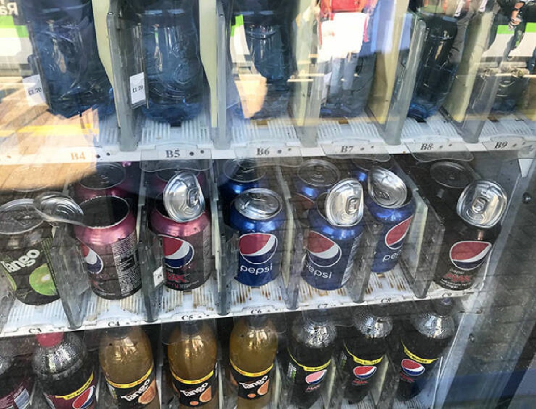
1. Is the exploded can @ x=110, y=246 more than 4 inches wide, edge to edge? Answer yes or no.
No.
2. Would the can lid @ x=184, y=197 make it through a 1.5 inches-wide passage? Answer yes or no.
No.
3. In the real world, how long is the pink pepsi max can @ x=470, y=235? Round it.
A ruler laid along the pink pepsi max can @ x=470, y=235 would read about 5 inches.
4. Can u tell how long the exploded can @ x=110, y=246 is
Round it.
Physically, the exploded can @ x=110, y=246 is about 4 inches in length.
